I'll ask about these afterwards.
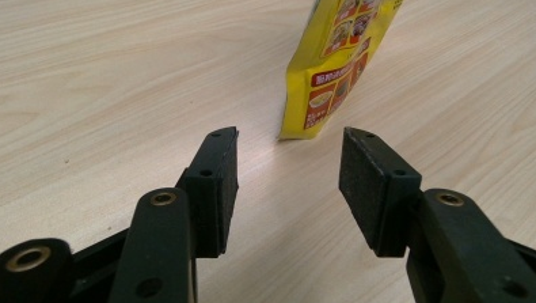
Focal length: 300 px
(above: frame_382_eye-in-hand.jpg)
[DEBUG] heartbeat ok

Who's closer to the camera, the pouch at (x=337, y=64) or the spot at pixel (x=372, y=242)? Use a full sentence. Checking the pouch at (x=337, y=64) against the spot at pixel (x=372, y=242), the one with less depth is the spot at pixel (x=372, y=242).
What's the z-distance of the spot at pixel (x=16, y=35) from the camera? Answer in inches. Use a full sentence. Looking through the camera, the spot at pixel (x=16, y=35) is about 7.7 in away.
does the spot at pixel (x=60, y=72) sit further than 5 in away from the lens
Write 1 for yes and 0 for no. 1
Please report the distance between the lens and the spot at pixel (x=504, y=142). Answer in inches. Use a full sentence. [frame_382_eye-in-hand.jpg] Looking through the camera, the spot at pixel (x=504, y=142) is about 7.7 in away.
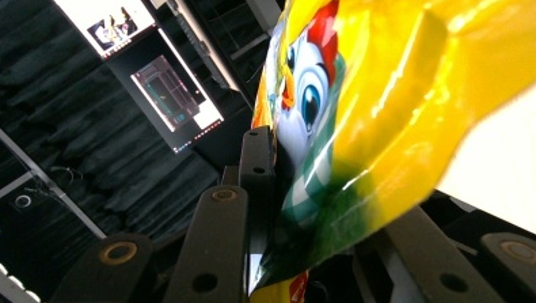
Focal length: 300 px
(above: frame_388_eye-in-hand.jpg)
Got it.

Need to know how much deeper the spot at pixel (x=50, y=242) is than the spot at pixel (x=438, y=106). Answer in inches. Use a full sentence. Relative to the camera, the spot at pixel (x=50, y=242) is deeper than the spot at pixel (x=438, y=106) by 85.1 in.
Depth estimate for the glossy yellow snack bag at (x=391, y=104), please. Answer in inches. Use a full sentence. The image puts the glossy yellow snack bag at (x=391, y=104) at a depth of 2.1 in.
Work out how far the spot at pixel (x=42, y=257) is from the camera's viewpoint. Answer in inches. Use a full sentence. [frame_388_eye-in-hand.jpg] The distance between the camera and the spot at pixel (x=42, y=257) comes out to 87.8 in.
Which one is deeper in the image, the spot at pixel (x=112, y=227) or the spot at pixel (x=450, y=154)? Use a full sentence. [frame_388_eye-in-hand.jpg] Depth comparison of the spot at pixel (x=450, y=154) and the spot at pixel (x=112, y=227): the farther is the spot at pixel (x=112, y=227).
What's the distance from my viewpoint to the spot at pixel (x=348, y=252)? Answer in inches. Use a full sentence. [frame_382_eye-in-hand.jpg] Judging by eye, the spot at pixel (x=348, y=252) is 5.6 in from the camera.
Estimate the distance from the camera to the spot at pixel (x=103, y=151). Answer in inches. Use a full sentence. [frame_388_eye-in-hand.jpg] Judging by eye, the spot at pixel (x=103, y=151) is 83.3 in from the camera.
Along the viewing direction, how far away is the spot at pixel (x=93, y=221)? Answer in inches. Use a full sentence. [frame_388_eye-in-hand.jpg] The spot at pixel (x=93, y=221) lies at roughly 88.0 in from the camera.
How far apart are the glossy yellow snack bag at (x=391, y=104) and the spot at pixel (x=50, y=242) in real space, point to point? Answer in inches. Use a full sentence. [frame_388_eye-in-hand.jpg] The distance of the glossy yellow snack bag at (x=391, y=104) from the spot at pixel (x=50, y=242) is about 110.4 in.
